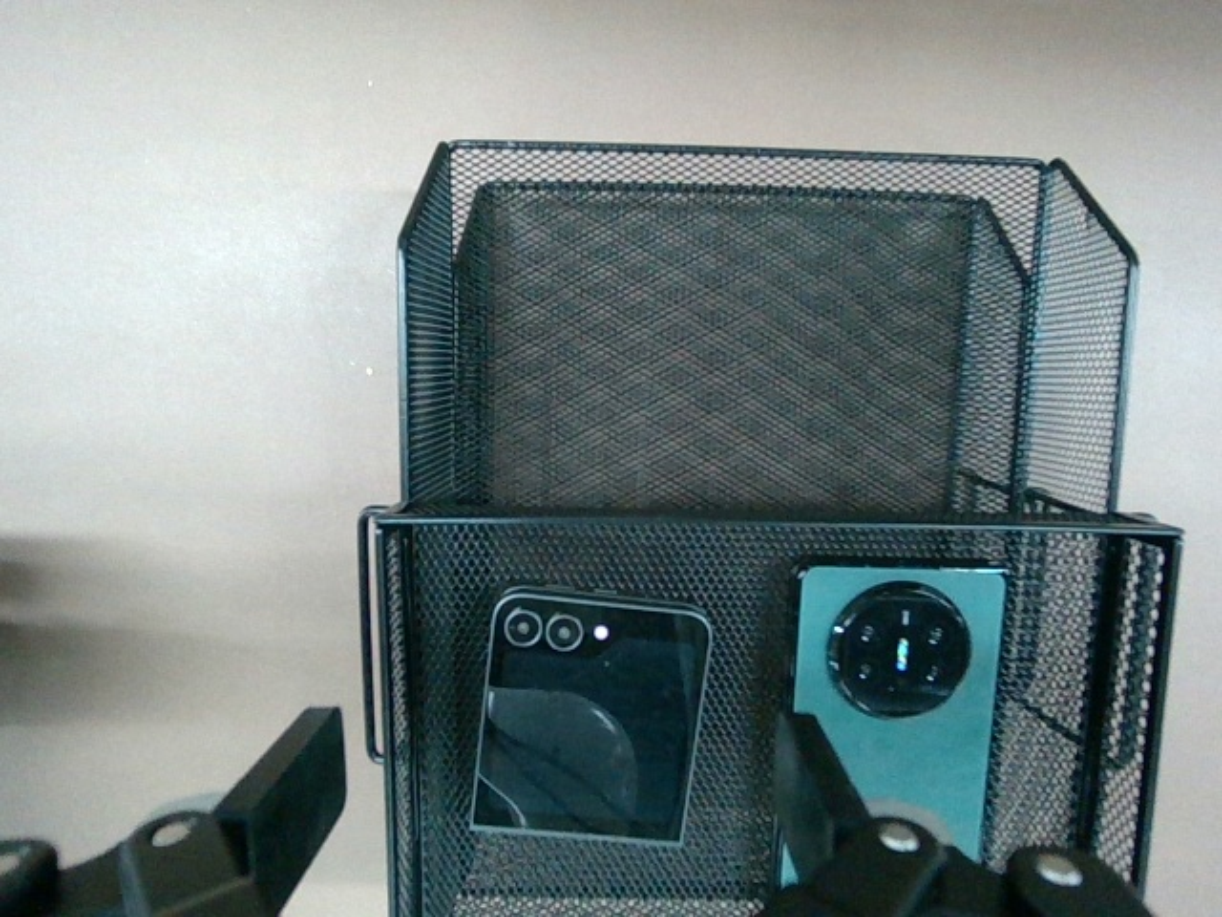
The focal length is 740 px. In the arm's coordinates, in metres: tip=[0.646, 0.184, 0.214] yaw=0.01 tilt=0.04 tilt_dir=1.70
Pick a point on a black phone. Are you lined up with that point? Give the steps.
Black phone: pixel (596, 673)
Going straight down, the gripper lands at: (581, 628)
Error right in the image: about 0.005 m
Error up in the image: about -0.015 m
Image right, in the arm's axes = (cos(yaw), sin(yaw)) = (cos(0.01), sin(0.01)) = (1.000, 0.010)
Image up, in the arm's axes = (-sin(yaw), cos(yaw)) = (-0.010, 1.000)
Move = error right * image right + error up * image up = 0.005 * (1.000, 0.010) + (-0.015) * (-0.010, 1.000) = (0.005, -0.015) m
Target = tip + move = (0.646, 0.184) + (0.005, -0.015) = (0.651, 0.169) m
Distance to move = sqrt(0.005^2 + (-0.015)^2) = 0.016 m
Lined up (within 0.02 m)? 0.016 < 0.02, so yes
